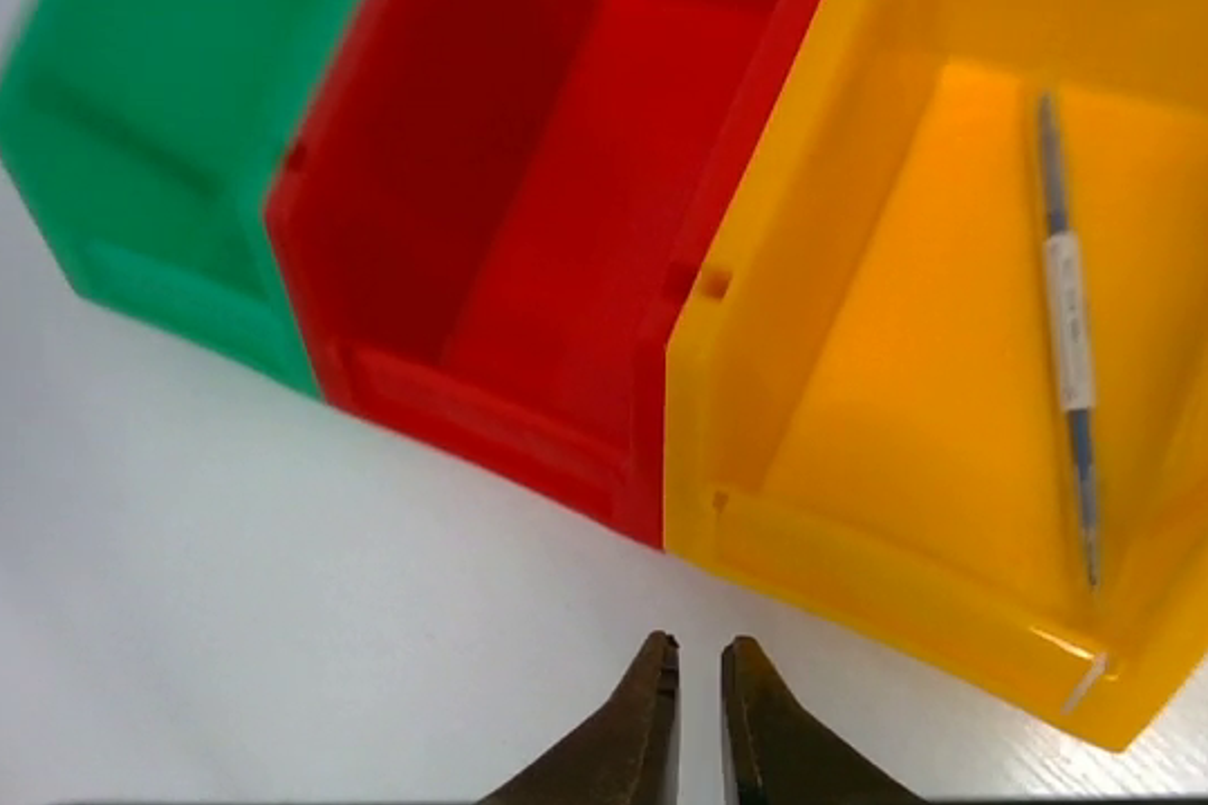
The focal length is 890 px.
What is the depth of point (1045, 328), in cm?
23.9
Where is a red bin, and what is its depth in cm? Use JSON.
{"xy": [514, 167], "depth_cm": 28.8}
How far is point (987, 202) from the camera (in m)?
0.247
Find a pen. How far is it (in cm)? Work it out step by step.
Position in the image: (1063, 245)
Edges: (1044, 93), (1095, 586)
Span in the image = sqrt((1095 - 1044)^2 + (586 - 93)^2) = 496 px
Physical span ≈ 13.6 cm
Depth = focal length * physical span / span in the image = 890 * 13.6 / 496 = 24.4 cm
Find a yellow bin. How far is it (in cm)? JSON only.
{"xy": [868, 458], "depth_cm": 24.6}
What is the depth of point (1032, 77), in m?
0.247
